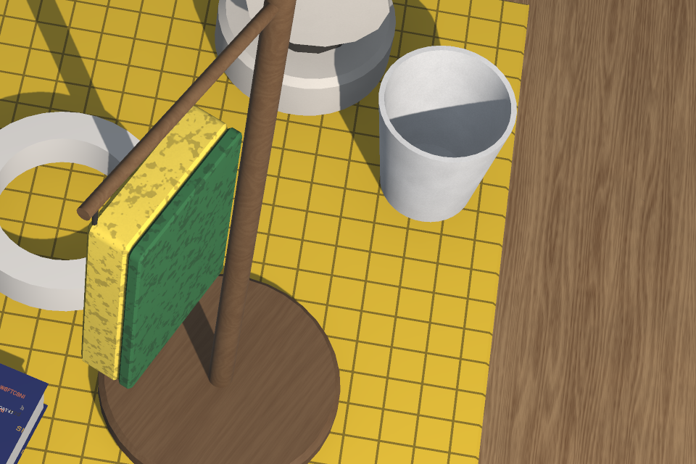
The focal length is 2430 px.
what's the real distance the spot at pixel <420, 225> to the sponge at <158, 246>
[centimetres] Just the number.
43
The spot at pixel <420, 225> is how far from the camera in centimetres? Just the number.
135
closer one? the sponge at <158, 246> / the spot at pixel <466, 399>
sponge at <158, 246>
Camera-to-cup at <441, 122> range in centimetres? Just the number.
135
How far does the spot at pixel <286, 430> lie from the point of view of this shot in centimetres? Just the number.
126
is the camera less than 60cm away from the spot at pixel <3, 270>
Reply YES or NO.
NO
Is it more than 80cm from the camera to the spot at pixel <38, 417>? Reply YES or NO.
YES
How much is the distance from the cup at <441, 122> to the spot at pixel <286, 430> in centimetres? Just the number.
21
